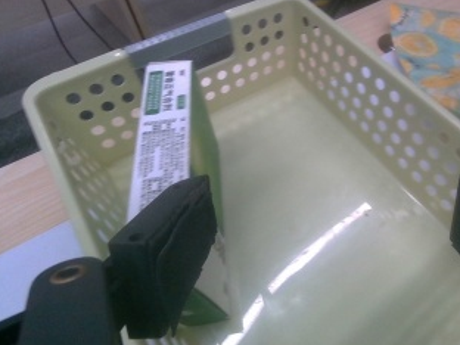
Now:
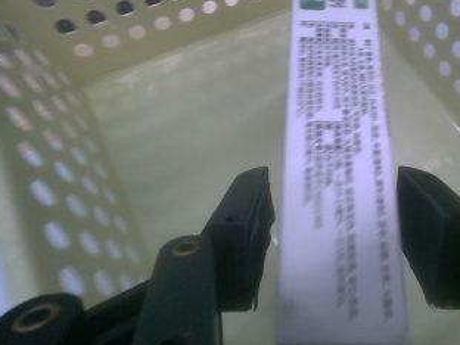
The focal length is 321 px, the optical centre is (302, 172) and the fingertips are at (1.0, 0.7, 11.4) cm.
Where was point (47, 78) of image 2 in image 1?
[89, 166]
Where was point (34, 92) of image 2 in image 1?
[86, 176]
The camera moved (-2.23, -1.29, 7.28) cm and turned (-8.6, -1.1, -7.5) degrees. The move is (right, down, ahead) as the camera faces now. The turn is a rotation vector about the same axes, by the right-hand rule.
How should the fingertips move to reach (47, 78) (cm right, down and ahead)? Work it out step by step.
In image 1: (89, 166)
Lens distortion: small
With the camera's turn undone = (89, 166) rotated by (8.6, 1.1, 7.5) degrees = (99, 90)
Shift in x = 99 - 47 = 52 px
Pixels from centre = 99 - 302 = -203 px
Depth = (focal length · move right - pixels from centre · move ahead) / shift = (321 · (-2.23) - (-203) · 7.28) / 52 = (-715.83 - (-1477.84)) / 52 = 762.01 / 52 = 14.7 cm
Right of the camera ≈ -11.8 cm
Down from the camera ≈ -4.4 cm
From the fingertips = (right, down, depth) - fingertips = (-11.8, -4.4, 14.7) - (1.0, 0.7, 11.4) = (-12.8, -5.1, 3.3) cm
Would the fingertips close on that exact spot? no
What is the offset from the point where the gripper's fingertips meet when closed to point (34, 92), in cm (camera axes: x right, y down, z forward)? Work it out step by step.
In image 1: (86, 176)
Lens distortion: small
With the camera's turn undone = (86, 176) rotated by (8.6, 1.1, 7.5) degrees = (96, 100)
Shift in x = 96 - 34 = 62 px
Pixels from centre = 96 - 302 = -206 px
Depth = (focal length · move right - pixels from centre · move ahead) / shift = (321 · (-2.23) - (-206) · 7.28) / 62 = (-715.83 - (-1499.68)) / 62 = 783.85 / 62 = 12.6 cm
Right of the camera = (x - centre x) · depth / focal length = (34 - 302) · 12.6 / 321 = -10.5 cm
Down from the camera = (y - centre y) · depth / focal length = (92 - 172) · 12.6 / 321 = -3.1 cm
From the fingertips = (right, down, depth) - fingertips = (-10.5, -3.1, 12.6) - (1.0, 0.7, 11.4) = (-11.5, -3.8, 1.2) cm
Would the fingertips close on that exact spot? no
